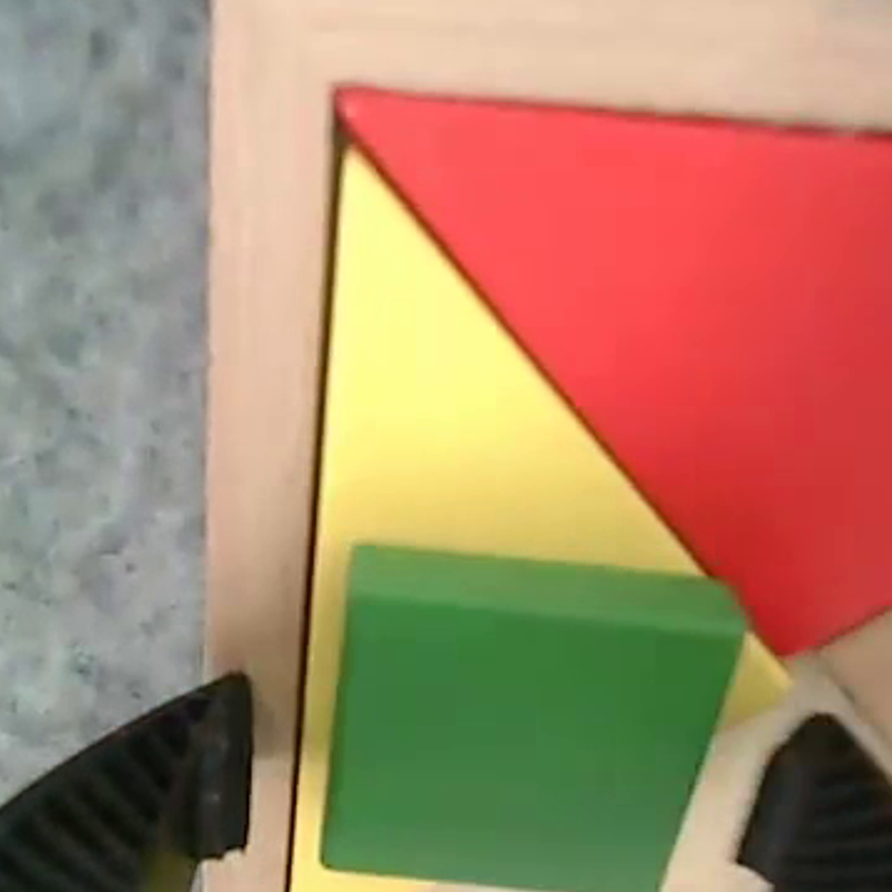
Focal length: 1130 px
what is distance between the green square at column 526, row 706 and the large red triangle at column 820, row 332 4.4 cm.
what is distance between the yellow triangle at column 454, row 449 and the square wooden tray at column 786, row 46 4.3 cm.
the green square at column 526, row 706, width 3.6 cm.
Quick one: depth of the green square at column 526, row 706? 11.2 cm.
